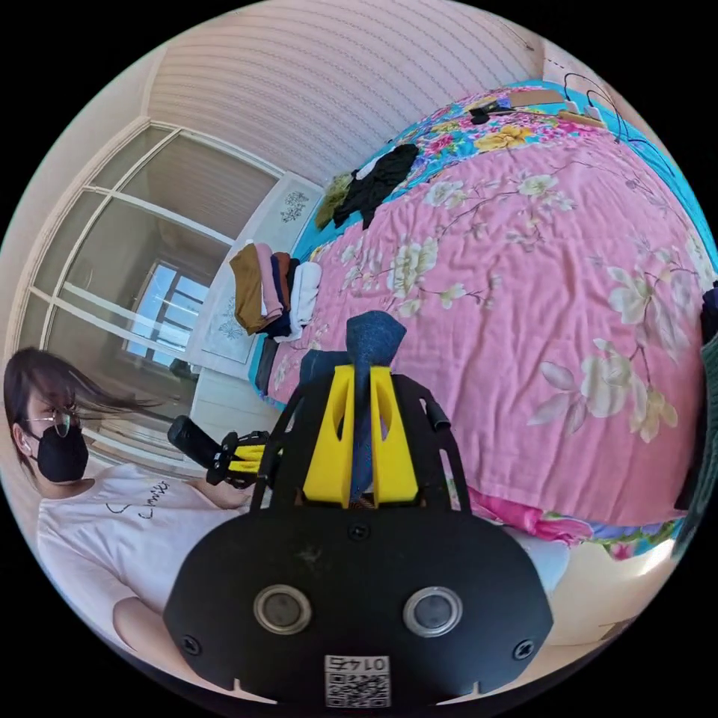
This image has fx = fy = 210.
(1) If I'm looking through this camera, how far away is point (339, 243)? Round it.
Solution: approximately 87 cm
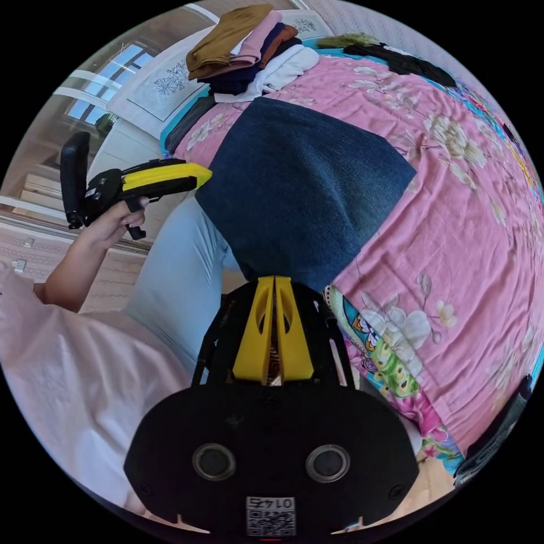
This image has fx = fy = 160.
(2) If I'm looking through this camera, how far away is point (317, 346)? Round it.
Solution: approximately 7 cm
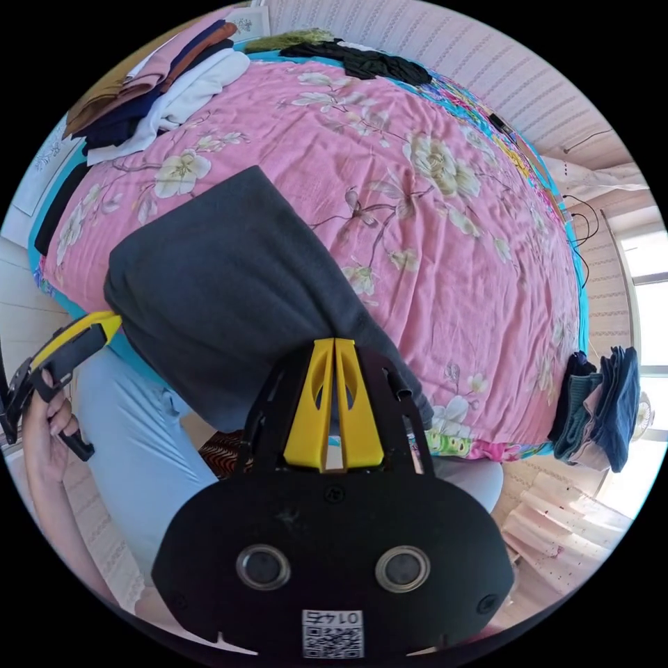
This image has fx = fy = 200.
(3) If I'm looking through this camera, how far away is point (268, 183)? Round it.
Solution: approximately 16 cm
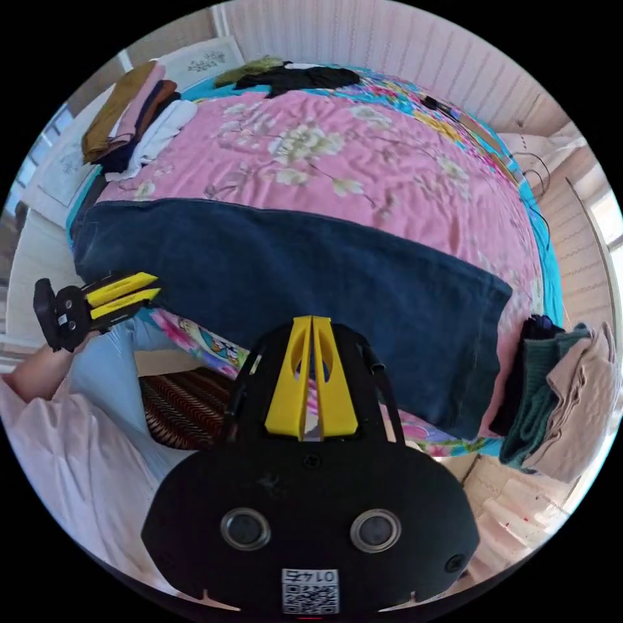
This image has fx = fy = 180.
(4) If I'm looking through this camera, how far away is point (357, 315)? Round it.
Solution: approximately 23 cm
